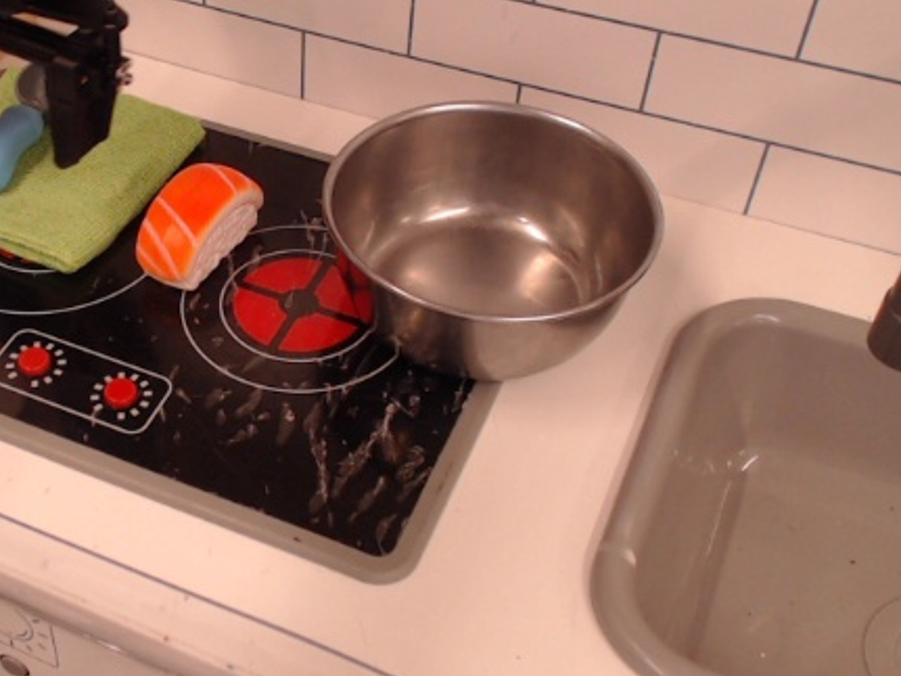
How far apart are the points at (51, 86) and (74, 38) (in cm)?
1.9
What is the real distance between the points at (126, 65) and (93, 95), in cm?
1.7
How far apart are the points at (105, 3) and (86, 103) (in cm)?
3.7
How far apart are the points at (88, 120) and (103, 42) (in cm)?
4.3
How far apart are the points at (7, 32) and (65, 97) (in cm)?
3.6
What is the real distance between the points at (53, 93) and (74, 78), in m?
0.01
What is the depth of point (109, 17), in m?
0.45
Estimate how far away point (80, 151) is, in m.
0.48
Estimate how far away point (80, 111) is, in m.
0.46
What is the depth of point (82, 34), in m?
0.46
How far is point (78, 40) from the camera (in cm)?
45.4
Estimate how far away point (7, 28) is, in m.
0.47
